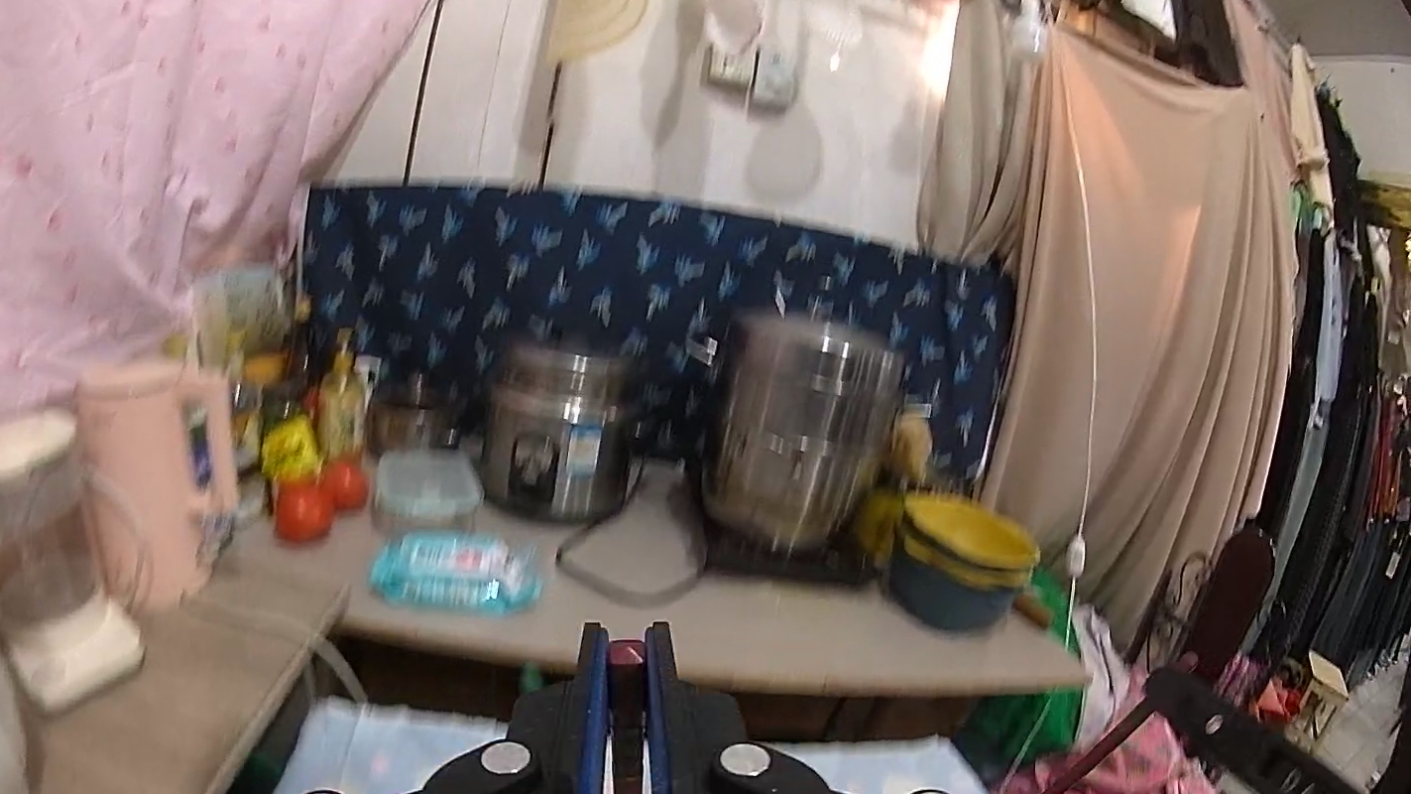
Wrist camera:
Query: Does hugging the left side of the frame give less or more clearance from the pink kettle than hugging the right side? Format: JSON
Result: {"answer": "less"}
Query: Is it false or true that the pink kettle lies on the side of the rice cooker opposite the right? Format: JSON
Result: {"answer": "true"}
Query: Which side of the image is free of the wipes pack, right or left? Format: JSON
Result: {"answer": "right"}
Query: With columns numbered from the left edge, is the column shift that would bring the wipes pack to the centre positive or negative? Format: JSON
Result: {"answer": "positive"}
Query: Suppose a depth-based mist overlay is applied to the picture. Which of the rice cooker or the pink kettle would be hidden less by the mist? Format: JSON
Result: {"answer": "the pink kettle"}
